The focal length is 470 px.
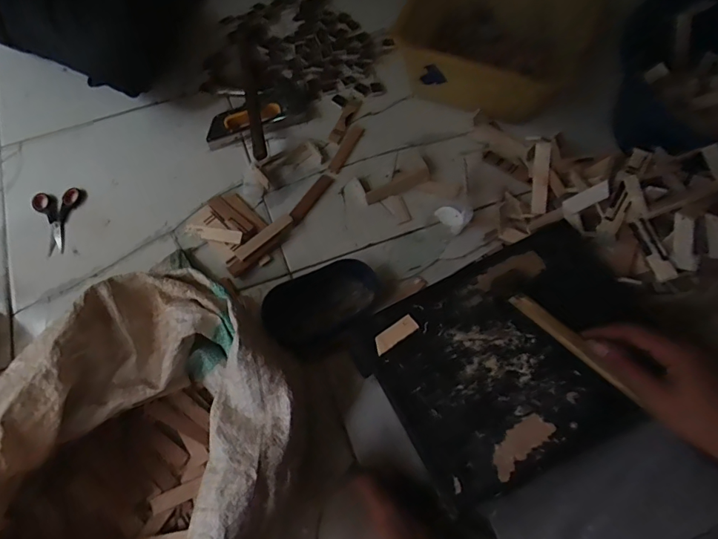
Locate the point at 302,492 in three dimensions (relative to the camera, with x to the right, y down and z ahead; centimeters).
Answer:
(-6.7, 25.6, 54.0)

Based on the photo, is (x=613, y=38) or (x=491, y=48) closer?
(x=613, y=38)

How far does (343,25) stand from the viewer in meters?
0.845

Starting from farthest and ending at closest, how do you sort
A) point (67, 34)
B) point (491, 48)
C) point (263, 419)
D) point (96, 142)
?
point (491, 48) > point (96, 142) > point (67, 34) > point (263, 419)

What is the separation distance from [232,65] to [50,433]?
0.644 metres

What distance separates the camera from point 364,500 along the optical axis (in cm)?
49.7

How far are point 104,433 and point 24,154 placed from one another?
499 millimetres

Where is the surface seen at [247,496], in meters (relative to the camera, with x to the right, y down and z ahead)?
(-0.106, 0.213, 0.436)

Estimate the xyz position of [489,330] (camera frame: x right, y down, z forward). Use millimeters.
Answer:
(133, 63, 505)

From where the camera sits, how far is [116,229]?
692 mm

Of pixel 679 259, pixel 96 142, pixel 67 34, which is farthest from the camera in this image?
pixel 96 142

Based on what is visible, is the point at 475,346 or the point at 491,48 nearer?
the point at 475,346

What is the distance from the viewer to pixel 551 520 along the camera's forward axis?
18.26 inches

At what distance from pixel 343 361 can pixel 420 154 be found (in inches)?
13.12

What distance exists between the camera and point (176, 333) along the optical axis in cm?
49.1

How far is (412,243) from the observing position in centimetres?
69.8

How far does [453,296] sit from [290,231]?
0.928 feet

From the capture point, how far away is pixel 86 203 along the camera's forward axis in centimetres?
70.7

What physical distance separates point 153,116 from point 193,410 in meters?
0.502

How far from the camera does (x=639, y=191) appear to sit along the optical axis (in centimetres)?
53.3

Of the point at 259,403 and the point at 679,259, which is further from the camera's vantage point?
the point at 679,259

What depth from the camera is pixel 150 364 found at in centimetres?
51.9

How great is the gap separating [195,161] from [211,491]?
0.503 m
